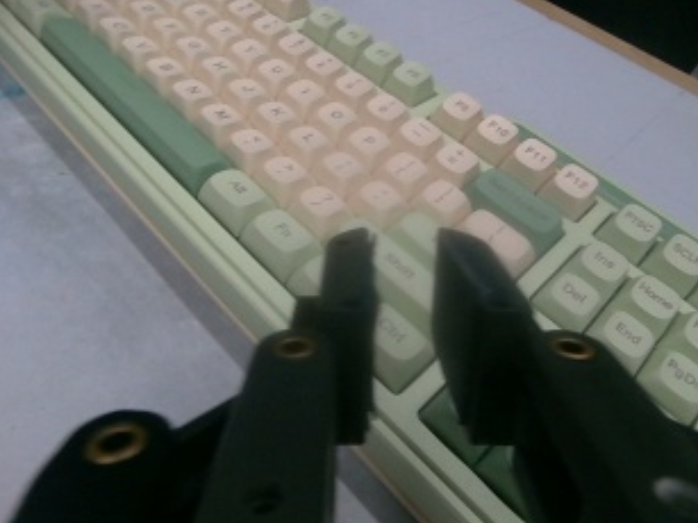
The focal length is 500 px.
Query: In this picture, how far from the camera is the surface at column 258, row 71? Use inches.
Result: 8.3
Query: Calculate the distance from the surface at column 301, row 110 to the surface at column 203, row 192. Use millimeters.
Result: 59
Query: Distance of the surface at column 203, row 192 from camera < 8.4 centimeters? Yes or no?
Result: no
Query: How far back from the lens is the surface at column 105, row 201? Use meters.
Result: 0.188
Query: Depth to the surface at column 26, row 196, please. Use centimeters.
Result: 18.3
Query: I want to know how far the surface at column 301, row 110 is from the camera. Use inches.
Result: 7.9
